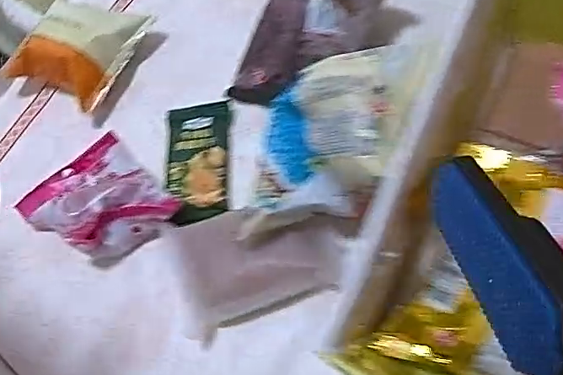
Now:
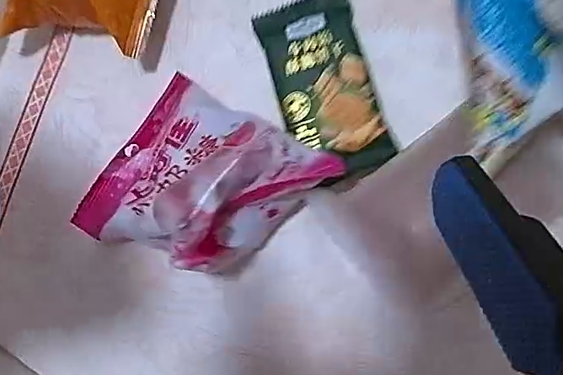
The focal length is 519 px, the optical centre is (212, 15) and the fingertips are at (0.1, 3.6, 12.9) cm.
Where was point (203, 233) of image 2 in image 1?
[88, 226]
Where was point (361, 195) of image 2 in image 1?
[190, 234]
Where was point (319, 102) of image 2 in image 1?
[189, 171]
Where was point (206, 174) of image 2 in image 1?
[100, 191]
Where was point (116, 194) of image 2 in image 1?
[48, 195]
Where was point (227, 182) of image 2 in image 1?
[109, 197]
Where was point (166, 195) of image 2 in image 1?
[72, 197]
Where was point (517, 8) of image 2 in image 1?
[294, 132]
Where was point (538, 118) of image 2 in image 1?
[294, 203]
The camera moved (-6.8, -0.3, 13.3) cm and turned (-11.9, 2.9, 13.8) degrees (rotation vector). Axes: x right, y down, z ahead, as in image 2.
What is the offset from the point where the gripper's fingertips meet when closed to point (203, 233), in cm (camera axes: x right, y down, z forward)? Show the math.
In image 1: (88, 226)
Lens distortion: too large to triangulate
Depth by eye ≈ 20.7 cm
Right of the camera ≈ -0.4 cm
Down from the camera ≈ 9.3 cm
From the fingertips = (right, down, depth) - fingertips = (-0.4, 9.3, 20.7) - (0.1, 3.6, 12.9) = (-0.5, 5.7, 7.8) cm
If I closed now, would that point be between the fingertips? no
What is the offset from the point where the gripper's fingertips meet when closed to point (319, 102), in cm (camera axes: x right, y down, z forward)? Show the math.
In image 1: (189, 171)
Lens distortion: small
Corrected for the turn = (189, 171) rotated by (11.9, -2.9, -13.8) degrees = (188, 64)
Shift in x = 188 - 319 = -131 px
Pixels from centre = 188 - 212 = -24 px
Depth = (focal length × move right - pixels from centre × move ahead) / shift = (519 × (-6.8) - (-24) × 13.3) / (-131) = (-3529.2 - (-319.2)) / (-131) = -3210 / (-131) = 24.5 cm
Right of the camera = (x - centre x) × depth / focal length = (319 - 212) × 24.5 / 519 = 5.1 cm
Down from the camera = (y - centre y) × depth / focal length = (102 - 15) × 24.5 / 519 = 4.1 cm
From the fingertips = (right, down, depth) - fingertips = (5.1, 4.1, 24.5) - (0.1, 3.6, 12.9) = (5.0, 0.5, 11.6) cm
If I closed now, would that point be between the fingertips? no
